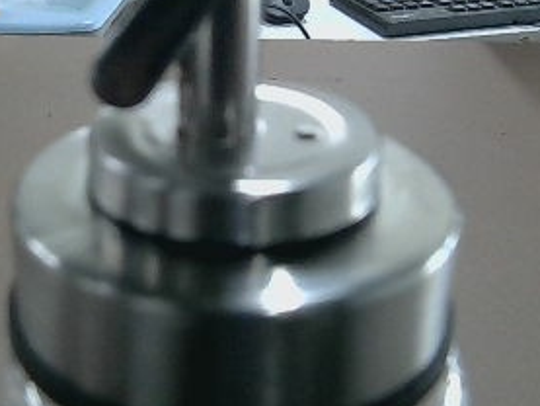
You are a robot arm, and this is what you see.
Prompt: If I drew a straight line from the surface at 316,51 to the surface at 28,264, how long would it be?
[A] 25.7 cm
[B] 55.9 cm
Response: B

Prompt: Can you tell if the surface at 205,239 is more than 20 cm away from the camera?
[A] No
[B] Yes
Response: A

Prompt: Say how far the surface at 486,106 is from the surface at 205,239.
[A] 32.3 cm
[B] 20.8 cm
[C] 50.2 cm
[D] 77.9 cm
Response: C

